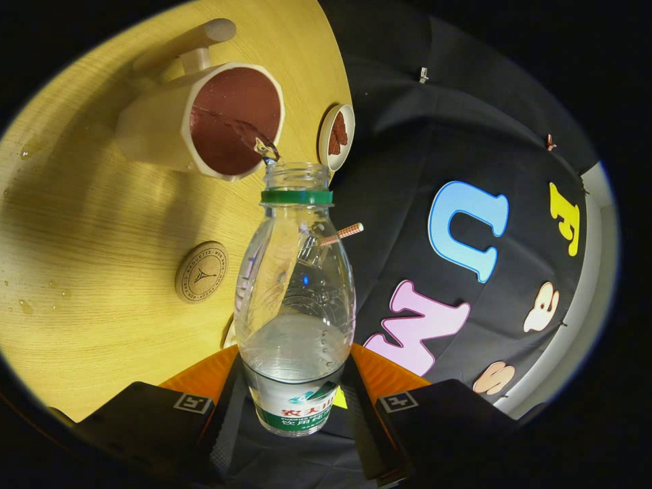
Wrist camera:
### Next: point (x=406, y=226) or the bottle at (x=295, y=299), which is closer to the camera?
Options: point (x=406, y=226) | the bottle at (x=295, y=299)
the bottle at (x=295, y=299)

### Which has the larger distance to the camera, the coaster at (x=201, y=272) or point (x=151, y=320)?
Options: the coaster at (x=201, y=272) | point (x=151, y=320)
the coaster at (x=201, y=272)

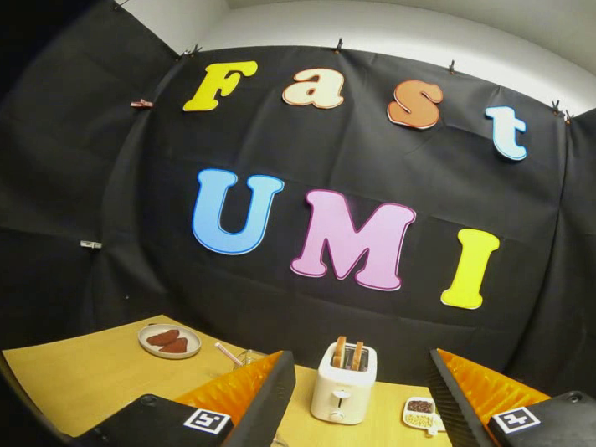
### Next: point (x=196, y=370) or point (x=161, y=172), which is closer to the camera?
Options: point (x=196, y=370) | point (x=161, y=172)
point (x=196, y=370)

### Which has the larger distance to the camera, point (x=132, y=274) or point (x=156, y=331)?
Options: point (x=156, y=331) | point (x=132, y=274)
point (x=132, y=274)

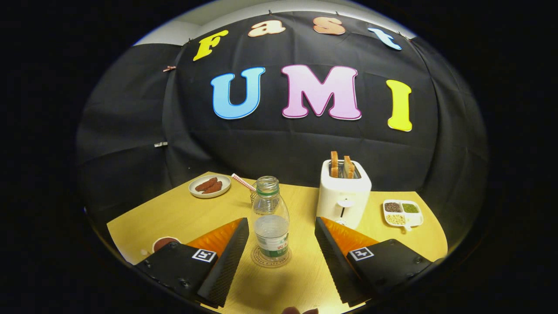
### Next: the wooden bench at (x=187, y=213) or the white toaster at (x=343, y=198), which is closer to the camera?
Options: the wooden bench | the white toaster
the white toaster

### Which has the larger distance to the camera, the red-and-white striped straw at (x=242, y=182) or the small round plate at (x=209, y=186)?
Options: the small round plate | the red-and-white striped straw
the small round plate

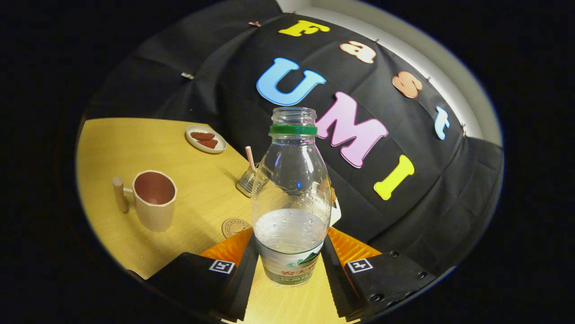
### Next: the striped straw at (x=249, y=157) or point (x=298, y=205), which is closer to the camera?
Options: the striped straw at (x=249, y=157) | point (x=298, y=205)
point (x=298, y=205)

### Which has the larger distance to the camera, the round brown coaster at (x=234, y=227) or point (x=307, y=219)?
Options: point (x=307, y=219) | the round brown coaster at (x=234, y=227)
the round brown coaster at (x=234, y=227)

